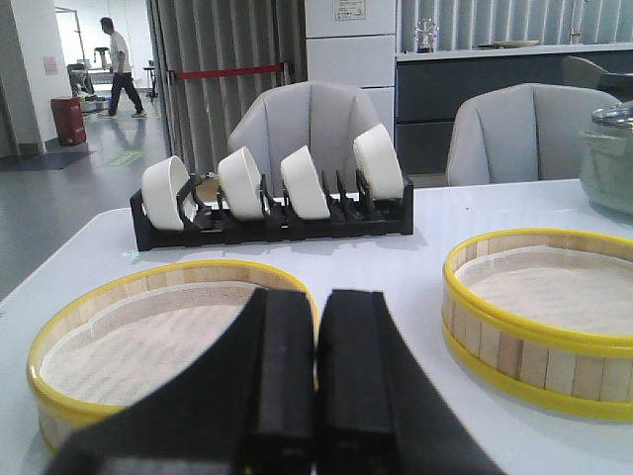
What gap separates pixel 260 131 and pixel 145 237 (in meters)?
0.882

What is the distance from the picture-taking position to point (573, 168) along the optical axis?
1080 mm

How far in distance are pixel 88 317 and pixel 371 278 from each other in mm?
309

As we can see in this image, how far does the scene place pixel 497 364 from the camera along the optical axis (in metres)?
0.388

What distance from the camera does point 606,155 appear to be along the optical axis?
72.0 centimetres

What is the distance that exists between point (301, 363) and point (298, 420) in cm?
1.4

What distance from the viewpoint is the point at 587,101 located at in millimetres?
1085

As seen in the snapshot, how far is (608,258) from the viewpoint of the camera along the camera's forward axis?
50.1 cm

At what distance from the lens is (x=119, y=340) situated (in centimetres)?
43.7

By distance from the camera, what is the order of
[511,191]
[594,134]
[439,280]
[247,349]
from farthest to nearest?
[511,191] → [594,134] → [439,280] → [247,349]

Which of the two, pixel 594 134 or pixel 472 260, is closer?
pixel 472 260

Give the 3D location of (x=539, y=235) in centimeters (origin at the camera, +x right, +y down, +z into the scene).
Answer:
(24.2, 2.1, 53.3)

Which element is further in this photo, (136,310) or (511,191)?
(511,191)

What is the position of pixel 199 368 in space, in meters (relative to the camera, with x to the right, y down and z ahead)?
(-0.020, 0.026, 0.082)

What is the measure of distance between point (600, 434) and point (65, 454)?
38.5cm

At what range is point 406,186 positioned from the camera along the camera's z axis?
2.283ft

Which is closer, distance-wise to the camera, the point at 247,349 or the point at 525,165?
the point at 247,349

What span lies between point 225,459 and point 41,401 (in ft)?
1.059

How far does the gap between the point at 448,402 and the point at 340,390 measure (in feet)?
1.111

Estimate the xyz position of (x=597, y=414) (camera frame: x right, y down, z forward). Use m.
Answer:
(0.202, 0.143, 0.351)

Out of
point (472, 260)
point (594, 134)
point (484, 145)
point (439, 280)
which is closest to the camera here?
point (472, 260)

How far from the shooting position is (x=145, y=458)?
0.197ft

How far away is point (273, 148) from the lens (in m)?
1.552
